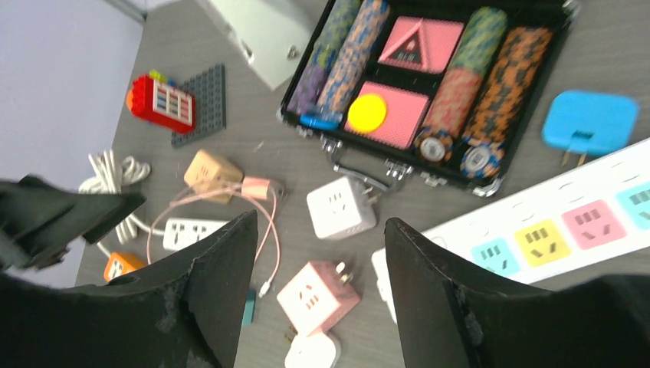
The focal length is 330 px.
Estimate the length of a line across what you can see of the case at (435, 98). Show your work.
True size ≈ 30.5 cm
Endpoints: (283, 98), (537, 98)
Size in the image = 537 − 283 = 254 px
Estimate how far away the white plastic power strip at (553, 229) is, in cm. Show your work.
True size ≈ 7.7 cm
Endpoints: (535, 186), (570, 270)
Size in the image = √((570 − 535)² + (270 − 186)²) = 91 px
Distance = focal length × true size / size in the image = 330 × 7.7 / 91 = 27.9 cm
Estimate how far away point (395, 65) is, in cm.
41.2
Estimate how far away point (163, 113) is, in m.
0.535
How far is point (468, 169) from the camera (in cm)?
34.2
